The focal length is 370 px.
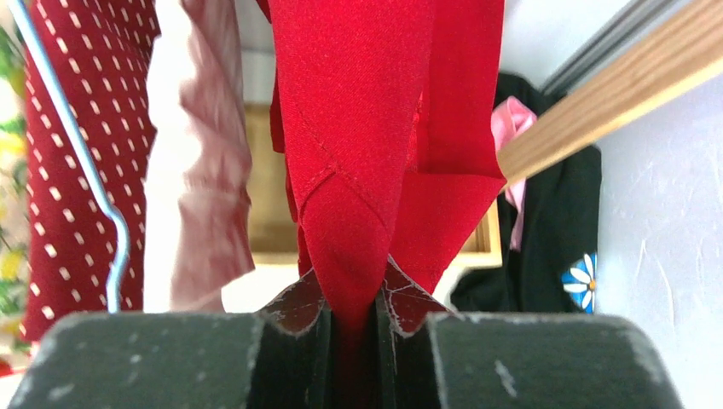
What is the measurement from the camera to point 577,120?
12.89 inches

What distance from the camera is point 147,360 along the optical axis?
0.104ft

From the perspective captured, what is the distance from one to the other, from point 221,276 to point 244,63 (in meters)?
0.480

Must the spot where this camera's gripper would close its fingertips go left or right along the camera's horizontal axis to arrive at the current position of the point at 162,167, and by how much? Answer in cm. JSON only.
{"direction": "left", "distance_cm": 10.6}

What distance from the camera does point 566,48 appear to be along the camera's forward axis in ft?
1.860

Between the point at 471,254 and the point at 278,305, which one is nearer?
the point at 278,305

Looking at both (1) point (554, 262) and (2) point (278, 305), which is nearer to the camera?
(2) point (278, 305)

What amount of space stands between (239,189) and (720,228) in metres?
0.472

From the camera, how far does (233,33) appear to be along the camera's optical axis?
0.329 meters

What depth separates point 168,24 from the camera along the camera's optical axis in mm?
214

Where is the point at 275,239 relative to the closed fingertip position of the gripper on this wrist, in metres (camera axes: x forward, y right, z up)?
(0.386, -0.120, -0.033)

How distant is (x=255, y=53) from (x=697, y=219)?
65.0cm

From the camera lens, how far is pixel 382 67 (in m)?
0.081

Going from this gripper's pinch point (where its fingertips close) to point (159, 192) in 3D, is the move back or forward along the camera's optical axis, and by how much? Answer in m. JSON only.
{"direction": "forward", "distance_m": 0.049}

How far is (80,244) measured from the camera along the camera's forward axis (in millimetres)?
181

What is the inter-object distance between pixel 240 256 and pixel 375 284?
0.201 meters

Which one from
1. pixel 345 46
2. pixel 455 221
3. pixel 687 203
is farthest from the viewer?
pixel 687 203

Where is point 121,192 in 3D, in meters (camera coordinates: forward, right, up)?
(0.205, -0.134, 0.007)

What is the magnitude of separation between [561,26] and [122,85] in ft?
1.843

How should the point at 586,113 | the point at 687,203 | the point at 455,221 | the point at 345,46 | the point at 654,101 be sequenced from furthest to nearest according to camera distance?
the point at 687,203
the point at 586,113
the point at 654,101
the point at 455,221
the point at 345,46

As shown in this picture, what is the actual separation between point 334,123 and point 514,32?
56.8cm

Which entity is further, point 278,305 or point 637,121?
point 637,121

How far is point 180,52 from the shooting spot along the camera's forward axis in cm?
21.4

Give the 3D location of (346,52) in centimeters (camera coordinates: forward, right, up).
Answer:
(8.0, -0.3, 3.3)

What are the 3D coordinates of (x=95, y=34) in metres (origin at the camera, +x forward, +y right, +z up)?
(0.210, -0.152, 0.099)

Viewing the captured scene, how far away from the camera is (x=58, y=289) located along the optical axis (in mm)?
173

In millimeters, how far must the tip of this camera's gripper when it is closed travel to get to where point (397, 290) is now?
59
